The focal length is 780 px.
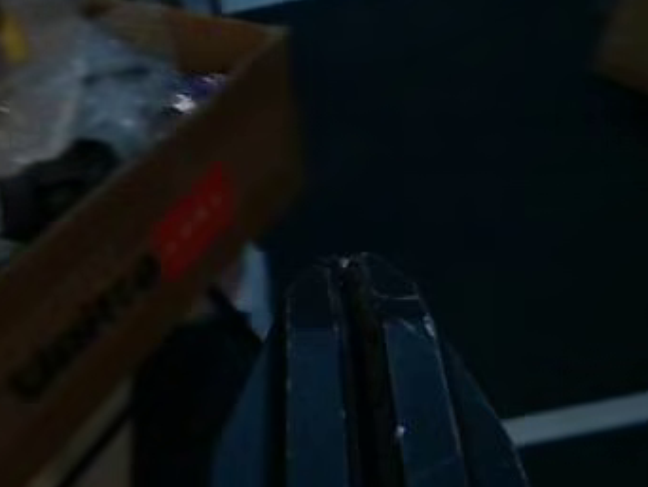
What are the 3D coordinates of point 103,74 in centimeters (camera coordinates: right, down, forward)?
(-20.0, -15.2, 68.5)

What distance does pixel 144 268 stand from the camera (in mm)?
611

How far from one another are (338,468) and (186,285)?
0.609m

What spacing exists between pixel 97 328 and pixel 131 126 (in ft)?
0.558

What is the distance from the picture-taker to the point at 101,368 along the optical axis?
0.610 meters

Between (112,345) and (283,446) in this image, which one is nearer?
(283,446)

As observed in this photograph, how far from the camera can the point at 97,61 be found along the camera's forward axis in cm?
69.9

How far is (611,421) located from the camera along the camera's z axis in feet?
3.181

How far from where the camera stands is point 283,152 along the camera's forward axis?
2.405ft

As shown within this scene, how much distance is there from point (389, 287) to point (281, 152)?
2.122ft

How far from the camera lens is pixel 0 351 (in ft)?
1.684

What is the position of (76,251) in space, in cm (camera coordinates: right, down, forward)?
(-17.4, 0.5, 54.2)

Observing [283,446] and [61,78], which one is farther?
[61,78]

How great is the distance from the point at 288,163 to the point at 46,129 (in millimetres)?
226

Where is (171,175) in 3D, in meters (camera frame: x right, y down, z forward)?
(-0.119, -0.054, 0.600)

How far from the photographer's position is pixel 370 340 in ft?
0.271

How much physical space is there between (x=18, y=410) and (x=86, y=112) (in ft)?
0.815

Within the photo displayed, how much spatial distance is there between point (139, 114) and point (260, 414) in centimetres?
60.5

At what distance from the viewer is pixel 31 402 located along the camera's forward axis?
555mm

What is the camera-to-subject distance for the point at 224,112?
63.2 centimetres
